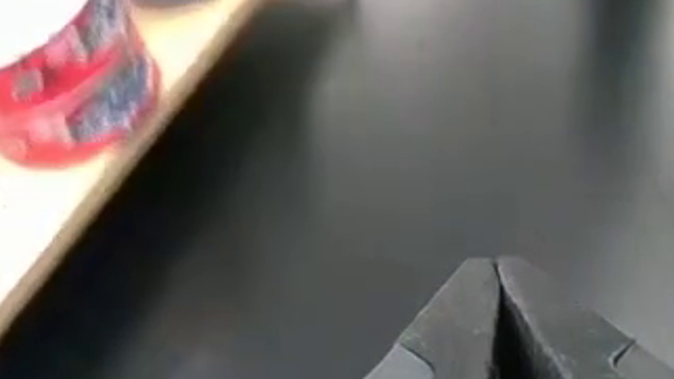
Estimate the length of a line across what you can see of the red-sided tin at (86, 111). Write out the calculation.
Real size: about 7.5 cm
Edge pixels: (0, 153), (158, 76)
Size in the image = sqrt((158 - 0)^2 + (153 - 76)^2) = 176 px
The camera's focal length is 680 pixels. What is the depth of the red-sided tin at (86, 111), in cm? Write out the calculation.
Distance = focal length * real size / size in the image = 680 * 7.5 / 176 = 29.0 cm
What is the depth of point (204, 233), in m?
0.323
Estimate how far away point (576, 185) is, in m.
0.308
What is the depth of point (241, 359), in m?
0.278
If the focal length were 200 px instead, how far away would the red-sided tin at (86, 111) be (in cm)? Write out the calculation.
Distance = focal length * real size / size in the image = 200 * 7.5 / 176 = 8.5 cm
